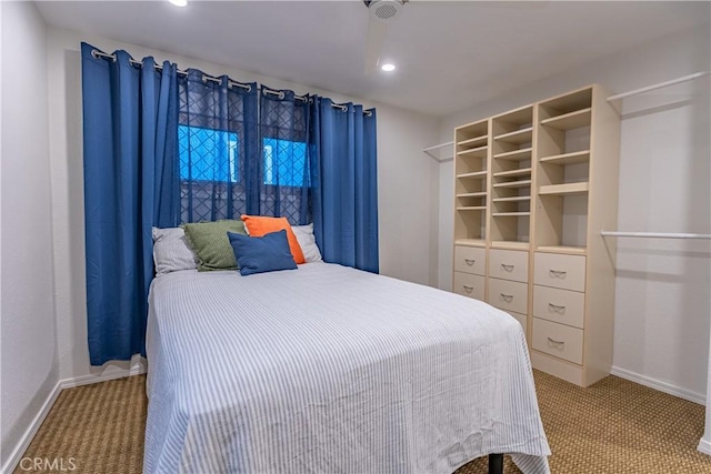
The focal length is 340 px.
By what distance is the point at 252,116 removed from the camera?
2643mm

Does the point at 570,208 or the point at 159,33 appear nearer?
the point at 159,33

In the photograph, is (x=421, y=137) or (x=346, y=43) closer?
(x=346, y=43)

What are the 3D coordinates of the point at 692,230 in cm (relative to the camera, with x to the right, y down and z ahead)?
(206, -4, 206)

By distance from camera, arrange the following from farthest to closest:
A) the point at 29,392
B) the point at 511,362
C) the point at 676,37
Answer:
the point at 676,37, the point at 29,392, the point at 511,362

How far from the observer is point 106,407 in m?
1.93

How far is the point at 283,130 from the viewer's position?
2.82 meters

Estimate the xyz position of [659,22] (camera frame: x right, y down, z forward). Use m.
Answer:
(1.82, -1.29, 2.03)

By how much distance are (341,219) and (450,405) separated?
2138 mm

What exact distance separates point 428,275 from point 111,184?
3.06m

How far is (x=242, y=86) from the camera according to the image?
8.63 feet

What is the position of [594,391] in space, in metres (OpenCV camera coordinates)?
(1.53, 0.99, 2.16)

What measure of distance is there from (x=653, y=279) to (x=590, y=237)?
530 millimetres

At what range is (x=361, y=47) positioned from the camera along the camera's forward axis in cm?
234

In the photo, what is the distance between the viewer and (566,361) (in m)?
2.30

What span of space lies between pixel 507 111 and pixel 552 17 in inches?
41.2

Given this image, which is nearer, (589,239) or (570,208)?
(589,239)

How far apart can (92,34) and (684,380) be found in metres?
4.34

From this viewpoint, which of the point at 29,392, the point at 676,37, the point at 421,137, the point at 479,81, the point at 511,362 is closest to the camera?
the point at 511,362

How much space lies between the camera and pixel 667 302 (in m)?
2.17

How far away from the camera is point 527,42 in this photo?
89.0 inches

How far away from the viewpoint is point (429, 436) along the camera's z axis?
1.08 m

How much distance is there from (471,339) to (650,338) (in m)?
1.90
